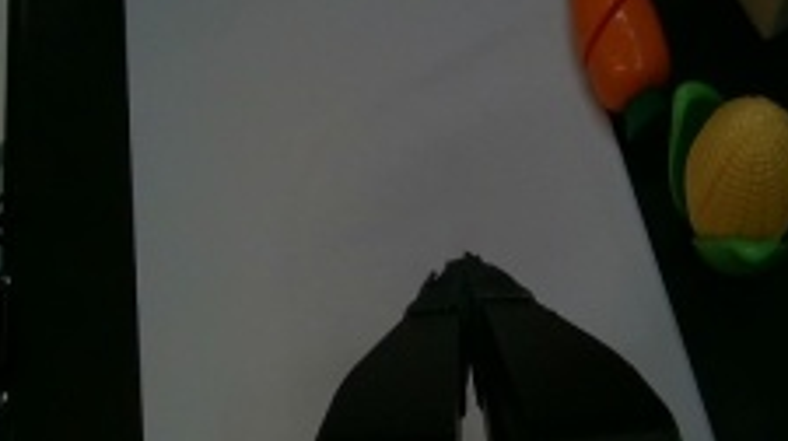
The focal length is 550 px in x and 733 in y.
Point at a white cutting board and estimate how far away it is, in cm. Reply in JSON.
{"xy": [355, 75], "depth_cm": 32.3}
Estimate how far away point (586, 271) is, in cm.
25.6
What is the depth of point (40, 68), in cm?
40.7
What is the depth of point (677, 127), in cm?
22.4
